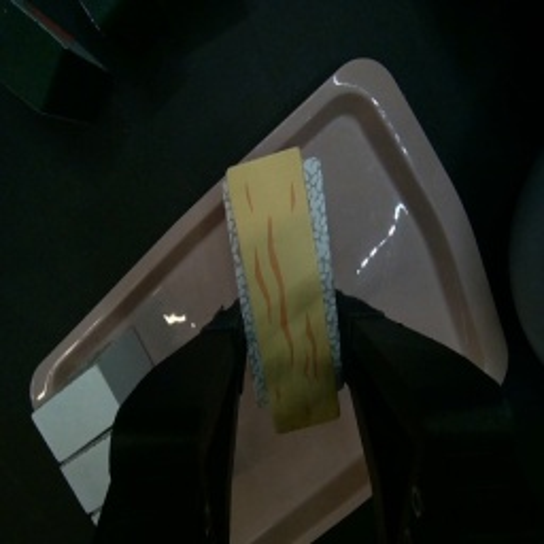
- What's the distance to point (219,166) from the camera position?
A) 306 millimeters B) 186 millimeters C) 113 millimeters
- B) 186 millimeters
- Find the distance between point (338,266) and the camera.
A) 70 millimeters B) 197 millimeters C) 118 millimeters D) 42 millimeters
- B) 197 millimeters
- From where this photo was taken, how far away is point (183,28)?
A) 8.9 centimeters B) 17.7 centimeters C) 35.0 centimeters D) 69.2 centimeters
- B) 17.7 centimeters
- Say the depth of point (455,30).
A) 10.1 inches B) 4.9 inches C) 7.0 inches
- C) 7.0 inches
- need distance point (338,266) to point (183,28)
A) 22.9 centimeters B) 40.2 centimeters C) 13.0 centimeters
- C) 13.0 centimeters
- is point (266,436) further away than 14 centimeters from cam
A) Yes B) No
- A) Yes
